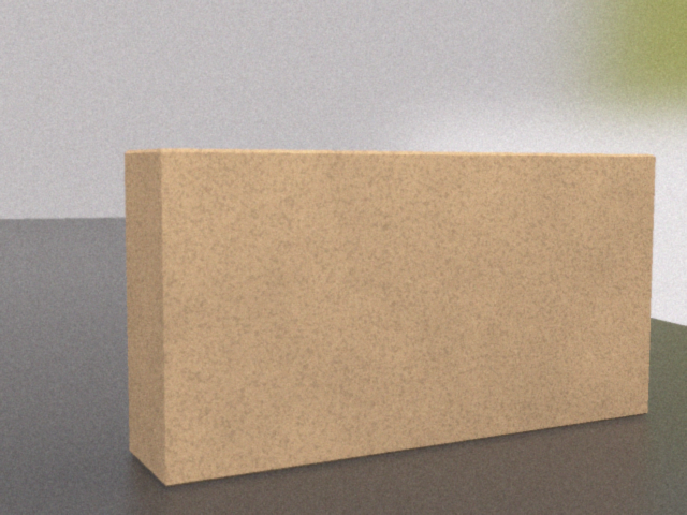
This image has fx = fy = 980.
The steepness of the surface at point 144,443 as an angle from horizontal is 90 deg.
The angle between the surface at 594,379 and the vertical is 0 deg.
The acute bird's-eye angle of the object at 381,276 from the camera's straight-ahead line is 63 deg.
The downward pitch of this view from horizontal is 5 deg.
